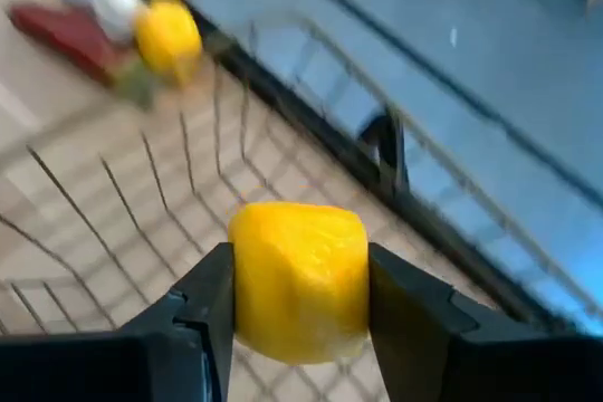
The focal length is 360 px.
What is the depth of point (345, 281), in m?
0.089
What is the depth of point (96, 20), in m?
0.305
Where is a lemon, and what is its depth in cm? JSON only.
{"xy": [299, 241], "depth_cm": 9.2}
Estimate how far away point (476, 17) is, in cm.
183.6
